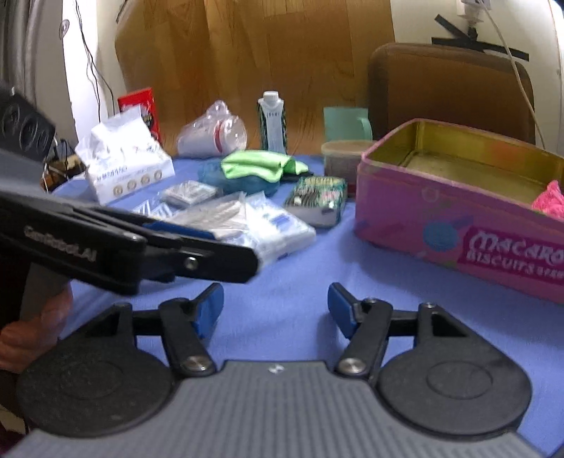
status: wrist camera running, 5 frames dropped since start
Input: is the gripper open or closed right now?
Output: open
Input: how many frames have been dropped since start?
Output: 5 frames
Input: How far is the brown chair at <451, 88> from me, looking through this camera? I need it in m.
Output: about 0.345 m
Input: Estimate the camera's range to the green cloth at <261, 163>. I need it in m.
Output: about 0.316 m
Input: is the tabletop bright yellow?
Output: no, it's blue
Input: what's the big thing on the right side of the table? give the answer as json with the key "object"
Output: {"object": "pink open-topped box"}
